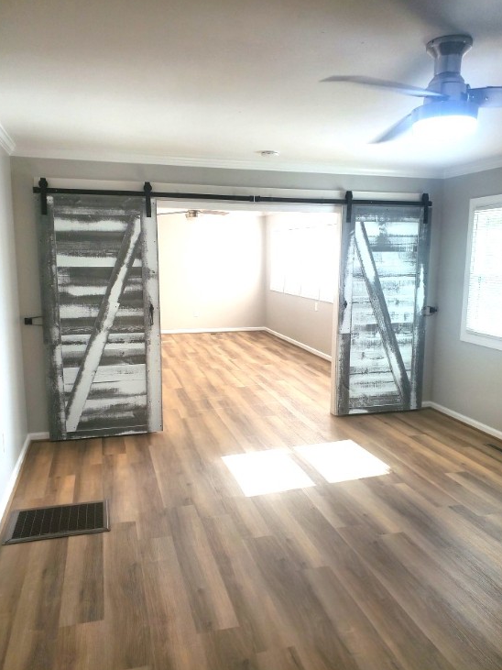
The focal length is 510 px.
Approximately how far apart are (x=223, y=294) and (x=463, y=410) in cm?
596

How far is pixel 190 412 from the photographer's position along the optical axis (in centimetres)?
507

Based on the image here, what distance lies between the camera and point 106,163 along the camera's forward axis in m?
4.10

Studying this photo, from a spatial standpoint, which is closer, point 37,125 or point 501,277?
point 37,125

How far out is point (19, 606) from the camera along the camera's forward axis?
226 centimetres

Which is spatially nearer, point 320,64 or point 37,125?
point 320,64

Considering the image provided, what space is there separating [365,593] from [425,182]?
12.7ft

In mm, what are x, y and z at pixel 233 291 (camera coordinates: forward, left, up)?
(10027, 353, 867)

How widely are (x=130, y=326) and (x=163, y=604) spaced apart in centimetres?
246

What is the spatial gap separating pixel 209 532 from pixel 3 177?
2784 mm

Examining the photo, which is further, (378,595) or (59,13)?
(378,595)

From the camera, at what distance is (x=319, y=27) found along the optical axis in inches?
70.3

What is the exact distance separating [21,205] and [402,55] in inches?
121

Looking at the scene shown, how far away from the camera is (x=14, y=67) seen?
2.19 metres

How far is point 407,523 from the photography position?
117 inches

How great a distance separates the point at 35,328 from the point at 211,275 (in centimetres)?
592

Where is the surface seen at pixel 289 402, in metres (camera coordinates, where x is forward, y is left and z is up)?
(5.46, -0.41, -0.73)

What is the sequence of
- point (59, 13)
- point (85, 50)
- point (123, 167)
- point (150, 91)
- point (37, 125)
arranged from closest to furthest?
point (59, 13), point (85, 50), point (150, 91), point (37, 125), point (123, 167)

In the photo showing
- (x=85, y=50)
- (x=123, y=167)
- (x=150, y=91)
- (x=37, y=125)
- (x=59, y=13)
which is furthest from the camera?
(x=123, y=167)

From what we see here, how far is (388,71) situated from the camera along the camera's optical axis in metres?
2.20

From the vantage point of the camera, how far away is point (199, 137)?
3483 mm

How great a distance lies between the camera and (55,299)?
4.07 meters

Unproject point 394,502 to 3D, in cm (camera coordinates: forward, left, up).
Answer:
(324, -92, -108)
